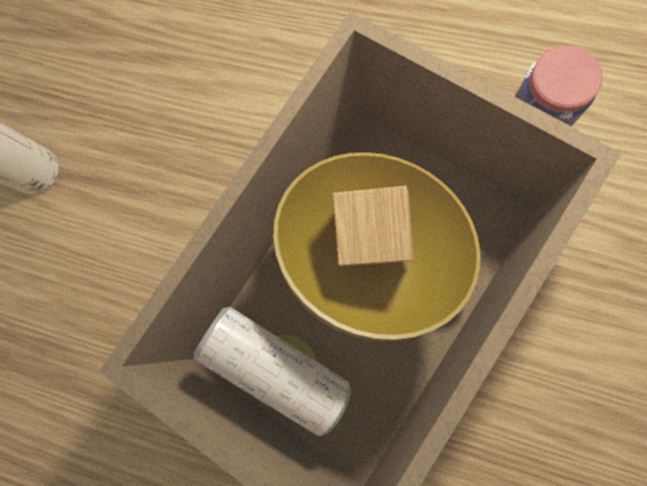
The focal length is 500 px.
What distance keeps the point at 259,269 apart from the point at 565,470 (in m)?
0.389

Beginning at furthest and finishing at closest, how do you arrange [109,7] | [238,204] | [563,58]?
1. [109,7]
2. [563,58]
3. [238,204]

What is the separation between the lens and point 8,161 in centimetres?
55.7

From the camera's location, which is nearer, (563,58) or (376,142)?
(563,58)

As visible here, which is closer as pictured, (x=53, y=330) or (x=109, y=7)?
(x=53, y=330)

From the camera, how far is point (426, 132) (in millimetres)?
546

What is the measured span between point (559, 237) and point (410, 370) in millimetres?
228

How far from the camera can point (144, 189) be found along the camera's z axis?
623 mm

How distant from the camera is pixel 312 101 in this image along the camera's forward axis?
0.453m

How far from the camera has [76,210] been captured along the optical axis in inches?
24.75

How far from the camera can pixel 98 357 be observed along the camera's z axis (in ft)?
1.933

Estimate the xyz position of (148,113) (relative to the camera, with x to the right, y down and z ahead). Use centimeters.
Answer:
(-22.7, -16.7, 64.3)

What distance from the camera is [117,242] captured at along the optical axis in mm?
614

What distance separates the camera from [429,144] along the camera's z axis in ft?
1.870

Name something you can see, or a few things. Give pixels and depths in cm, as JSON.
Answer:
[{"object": "jar", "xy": [562, 83], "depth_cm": 46.8}, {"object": "can", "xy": [274, 372], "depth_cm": 41.2}, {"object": "block", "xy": [373, 226], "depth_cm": 40.4}, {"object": "bowl", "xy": [376, 286], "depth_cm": 46.1}]

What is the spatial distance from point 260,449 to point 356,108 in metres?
0.378

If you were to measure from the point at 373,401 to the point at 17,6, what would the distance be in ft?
2.347

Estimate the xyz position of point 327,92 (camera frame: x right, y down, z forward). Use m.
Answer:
(0.003, -0.142, 0.471)
